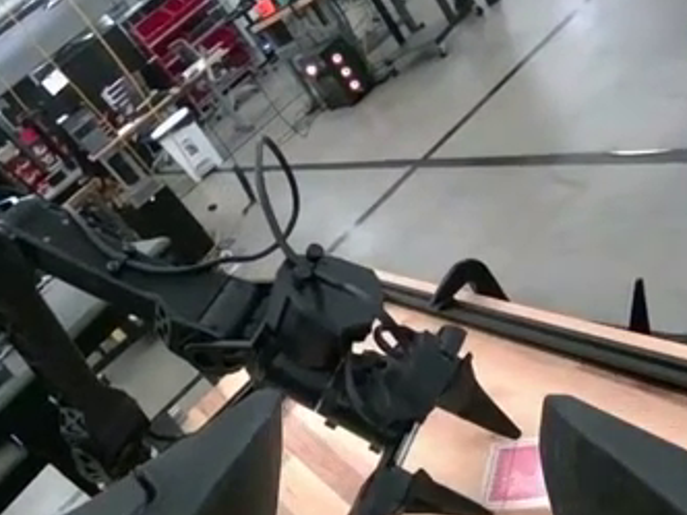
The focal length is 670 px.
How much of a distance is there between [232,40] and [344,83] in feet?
3.415

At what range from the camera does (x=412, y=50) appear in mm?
4965

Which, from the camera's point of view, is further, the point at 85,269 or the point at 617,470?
the point at 85,269

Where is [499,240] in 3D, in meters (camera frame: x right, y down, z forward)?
(0.590, -0.060, 2.557)

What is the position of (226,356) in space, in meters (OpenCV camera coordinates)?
(-0.089, 0.076, 0.512)

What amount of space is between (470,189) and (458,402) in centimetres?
255.1

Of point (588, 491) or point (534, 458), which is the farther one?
point (534, 458)

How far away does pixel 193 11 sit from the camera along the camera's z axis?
5.320m

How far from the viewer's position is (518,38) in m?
4.153

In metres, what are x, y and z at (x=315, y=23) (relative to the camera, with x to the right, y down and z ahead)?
(-0.214, -1.798, 5.361)

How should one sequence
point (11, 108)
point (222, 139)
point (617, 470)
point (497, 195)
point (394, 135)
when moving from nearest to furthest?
point (617, 470) → point (497, 195) → point (394, 135) → point (11, 108) → point (222, 139)

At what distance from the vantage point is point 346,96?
16.992 ft

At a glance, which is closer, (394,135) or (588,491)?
(588,491)

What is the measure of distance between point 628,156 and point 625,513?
8.637ft

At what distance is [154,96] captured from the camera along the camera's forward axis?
5.275 m

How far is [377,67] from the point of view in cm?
521.7

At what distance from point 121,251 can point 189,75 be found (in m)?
5.045

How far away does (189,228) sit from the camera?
13.622 ft

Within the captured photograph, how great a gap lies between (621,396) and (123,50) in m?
5.299

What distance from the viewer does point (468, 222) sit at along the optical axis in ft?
9.234

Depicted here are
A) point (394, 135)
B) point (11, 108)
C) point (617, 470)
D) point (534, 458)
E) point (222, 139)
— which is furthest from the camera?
point (222, 139)

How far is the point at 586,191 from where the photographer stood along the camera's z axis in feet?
8.117

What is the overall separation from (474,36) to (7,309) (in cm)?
456.2
